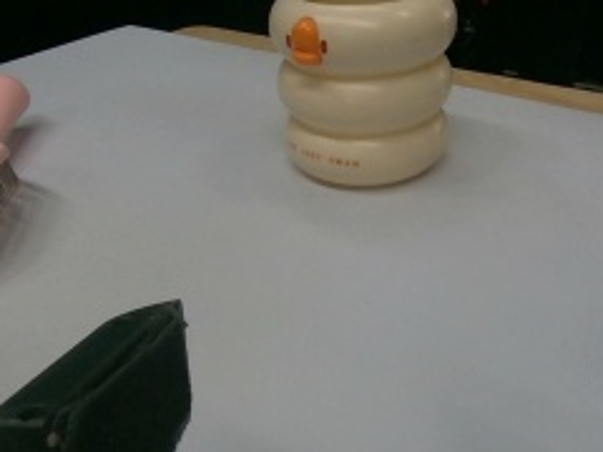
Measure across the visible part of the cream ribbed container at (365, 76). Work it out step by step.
Real span ≈ 9.4 cm
Opposite edges: (280, 92), (448, 92)
Span in the image = 448 - 280 = 168 px
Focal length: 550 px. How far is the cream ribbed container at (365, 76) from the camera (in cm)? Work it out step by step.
Distance = focal length * real span / span in the image = 550 * 9.4 / 168 = 30.8 cm
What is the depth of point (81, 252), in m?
0.286
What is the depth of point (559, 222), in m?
0.290
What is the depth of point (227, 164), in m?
0.357
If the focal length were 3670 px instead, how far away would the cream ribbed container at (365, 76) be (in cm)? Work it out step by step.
Distance = focal length * real span / span in the image = 3670 * 9.4 / 168 = 205.3 cm
